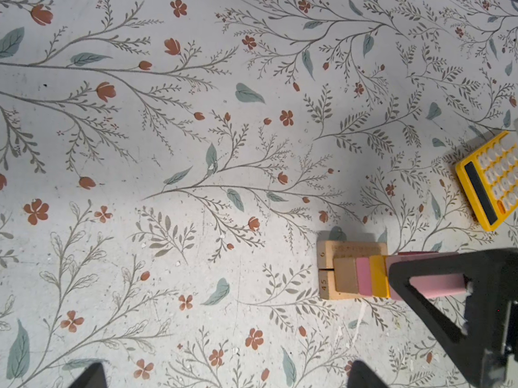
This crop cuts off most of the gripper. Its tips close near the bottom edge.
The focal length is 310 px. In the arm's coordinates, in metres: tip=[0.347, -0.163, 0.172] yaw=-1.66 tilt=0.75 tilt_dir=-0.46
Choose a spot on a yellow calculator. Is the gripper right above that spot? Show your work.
Yellow calculator: pixel (494, 178)
Going straight down, the gripper lands at: (159, 320)
Error right in the picture: about 0.403 m
Error up in the picture: about 0.142 m
Picture right, in the arm's axes = (cos(yaw), sin(yaw)) = (cos(-1.66), sin(-1.66)) = (-0.089, -0.996)
Picture up, in the arm's axes = (-sin(yaw), cos(yaw)) = (0.996, -0.089)
Move = error right * picture right + error up * picture up = 0.403 * (-0.089, -0.996) + 0.142 * (0.996, -0.089) = (0.106, -0.414) m
Goal = tip + move = (0.347, -0.163) + (0.106, -0.414) = (0.453, -0.577) m
Distance to move = sqrt(0.106^2 + (-0.414)^2) = 0.427 m
Lined up (within 0.02 m)? 0.427 >= 0.02, so no
